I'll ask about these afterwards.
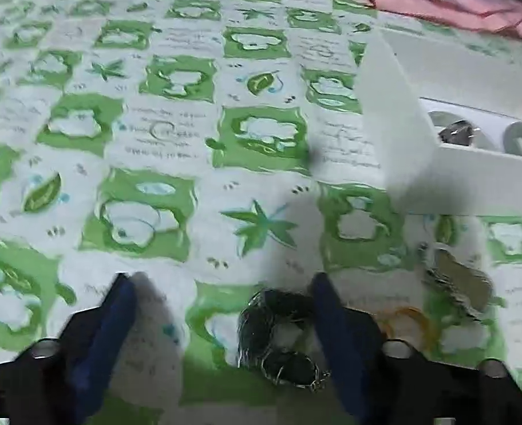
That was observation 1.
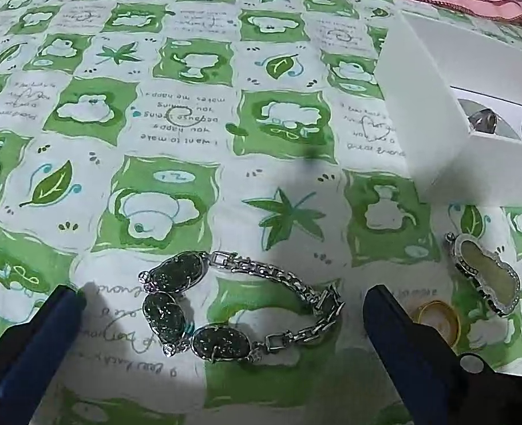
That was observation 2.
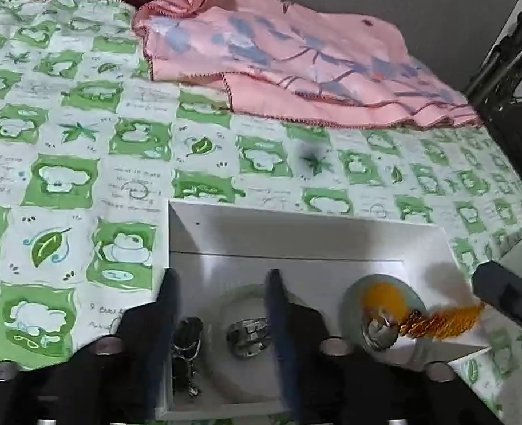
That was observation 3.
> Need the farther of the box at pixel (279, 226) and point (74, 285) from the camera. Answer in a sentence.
Out of the box at pixel (279, 226) and point (74, 285), the one further from the camera is the box at pixel (279, 226).
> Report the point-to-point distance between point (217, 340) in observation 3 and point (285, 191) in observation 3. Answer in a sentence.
The distance from point (217, 340) in observation 3 to point (285, 191) in observation 3 is 124 mm.
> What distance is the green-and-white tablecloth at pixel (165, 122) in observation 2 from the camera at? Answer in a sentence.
The green-and-white tablecloth at pixel (165, 122) in observation 2 sits 153 mm from the camera.
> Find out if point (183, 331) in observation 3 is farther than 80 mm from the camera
Yes.
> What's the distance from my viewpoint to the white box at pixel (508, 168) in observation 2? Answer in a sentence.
The estimated depth of the white box at pixel (508, 168) in observation 2 from the camera is 127 mm.
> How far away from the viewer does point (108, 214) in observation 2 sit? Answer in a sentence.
The camera sees point (108, 214) in observation 2 at a depth of 125 mm.
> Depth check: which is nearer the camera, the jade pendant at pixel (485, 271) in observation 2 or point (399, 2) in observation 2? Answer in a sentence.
Between the jade pendant at pixel (485, 271) in observation 2 and point (399, 2) in observation 2, the one that comes first in depth is the jade pendant at pixel (485, 271) in observation 2.
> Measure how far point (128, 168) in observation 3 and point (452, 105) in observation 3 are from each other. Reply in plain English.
Straight-line distance, point (128, 168) in observation 3 to point (452, 105) in observation 3: 508 mm.
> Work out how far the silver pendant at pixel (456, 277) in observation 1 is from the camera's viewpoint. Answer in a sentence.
The silver pendant at pixel (456, 277) in observation 1 is at a depth of 137 mm.
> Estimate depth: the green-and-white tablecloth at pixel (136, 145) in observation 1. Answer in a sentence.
The green-and-white tablecloth at pixel (136, 145) in observation 1 is at a depth of 157 mm.
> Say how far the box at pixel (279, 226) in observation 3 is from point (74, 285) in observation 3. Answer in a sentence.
The direct distance between the box at pixel (279, 226) in observation 3 and point (74, 285) in observation 3 works out to 110 mm.
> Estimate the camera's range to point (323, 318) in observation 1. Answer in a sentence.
As far as I can tell, point (323, 318) in observation 1 is 104 mm from the camera.
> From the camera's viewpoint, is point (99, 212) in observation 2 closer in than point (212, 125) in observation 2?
Yes.
